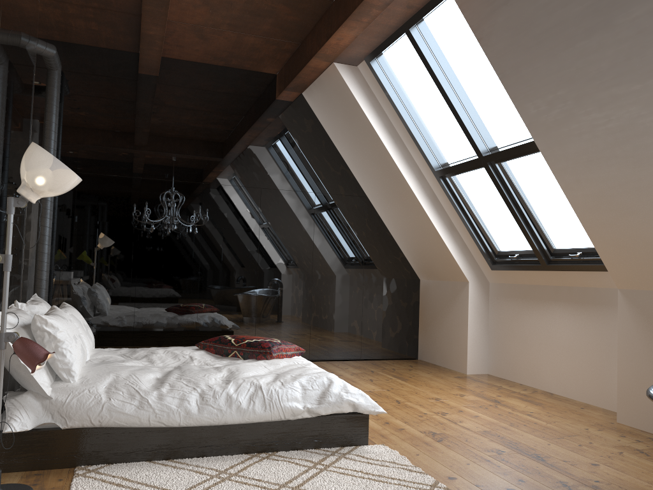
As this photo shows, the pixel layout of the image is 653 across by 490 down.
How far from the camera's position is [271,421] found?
3238 millimetres

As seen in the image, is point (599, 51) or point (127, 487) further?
point (599, 51)

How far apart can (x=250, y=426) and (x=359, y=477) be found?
699 millimetres

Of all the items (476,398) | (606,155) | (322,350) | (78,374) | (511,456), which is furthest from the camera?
(322,350)

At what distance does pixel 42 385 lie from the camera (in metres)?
2.89

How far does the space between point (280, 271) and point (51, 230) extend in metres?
2.45

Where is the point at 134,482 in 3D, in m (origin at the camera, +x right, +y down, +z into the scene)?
(-0.92, 1.14, 2.71)

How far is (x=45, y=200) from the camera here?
5.58m

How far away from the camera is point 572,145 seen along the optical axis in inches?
150

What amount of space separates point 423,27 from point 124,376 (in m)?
3.58

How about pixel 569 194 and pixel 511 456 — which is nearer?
pixel 511 456

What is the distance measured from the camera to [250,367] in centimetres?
370

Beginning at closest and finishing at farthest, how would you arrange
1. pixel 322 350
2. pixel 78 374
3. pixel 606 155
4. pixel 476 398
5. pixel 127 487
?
pixel 127 487, pixel 78 374, pixel 606 155, pixel 476 398, pixel 322 350

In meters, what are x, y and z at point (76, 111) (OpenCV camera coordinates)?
(-2.62, -1.39, 5.93)

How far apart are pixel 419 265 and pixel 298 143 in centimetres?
210

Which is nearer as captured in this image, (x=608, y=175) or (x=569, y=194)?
(x=608, y=175)

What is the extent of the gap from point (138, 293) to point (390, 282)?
299 centimetres

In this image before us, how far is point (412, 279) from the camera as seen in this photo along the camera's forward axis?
7171 millimetres

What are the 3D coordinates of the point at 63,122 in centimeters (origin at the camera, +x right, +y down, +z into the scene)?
(-274, -128, 589)

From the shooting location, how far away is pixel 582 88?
3483 mm

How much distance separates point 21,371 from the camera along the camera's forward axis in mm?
2879

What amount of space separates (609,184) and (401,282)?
3592mm

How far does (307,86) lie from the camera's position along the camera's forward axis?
6165 millimetres
